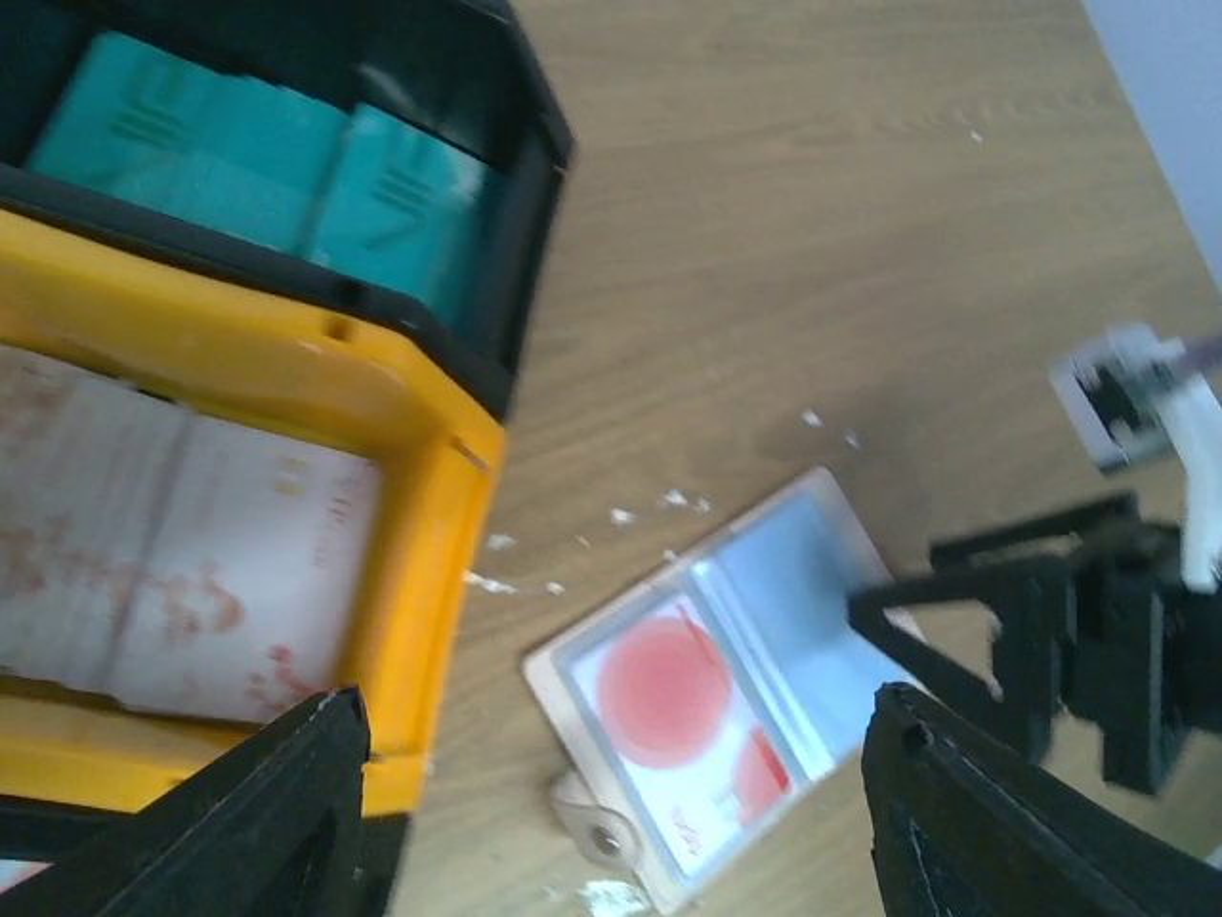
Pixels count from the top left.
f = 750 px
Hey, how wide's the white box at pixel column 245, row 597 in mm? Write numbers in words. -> Sixty millimetres
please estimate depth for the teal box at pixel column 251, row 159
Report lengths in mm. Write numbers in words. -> Two hundred sixty-two millimetres
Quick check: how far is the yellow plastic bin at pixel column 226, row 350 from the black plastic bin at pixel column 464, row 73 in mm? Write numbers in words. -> One hundred twenty-seven millimetres
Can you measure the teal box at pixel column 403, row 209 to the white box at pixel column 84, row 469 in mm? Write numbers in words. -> One hundred thirty-six millimetres
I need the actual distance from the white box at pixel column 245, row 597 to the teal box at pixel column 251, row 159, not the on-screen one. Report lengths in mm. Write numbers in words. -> One hundred fifty-three millimetres
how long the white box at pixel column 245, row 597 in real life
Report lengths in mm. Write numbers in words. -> Eighty-seven millimetres
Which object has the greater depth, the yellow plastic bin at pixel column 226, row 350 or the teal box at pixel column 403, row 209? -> The teal box
